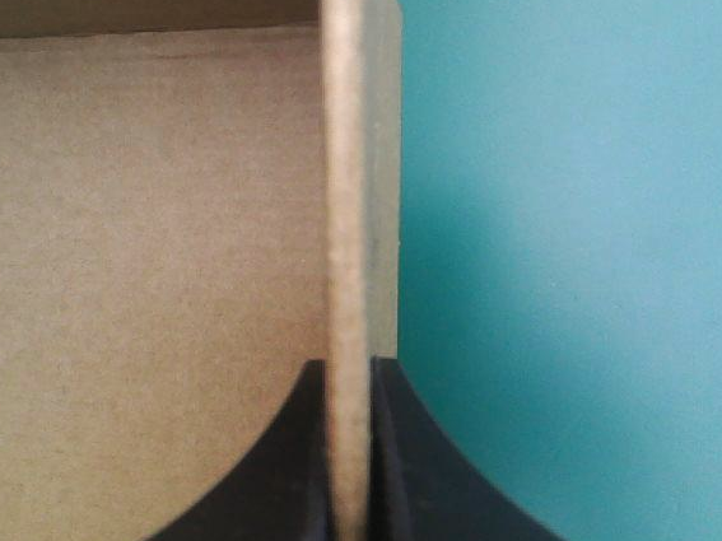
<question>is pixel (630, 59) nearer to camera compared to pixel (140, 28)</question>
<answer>No</answer>
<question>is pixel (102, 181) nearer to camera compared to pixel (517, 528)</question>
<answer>No</answer>
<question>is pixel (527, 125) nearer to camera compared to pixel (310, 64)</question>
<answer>No</answer>
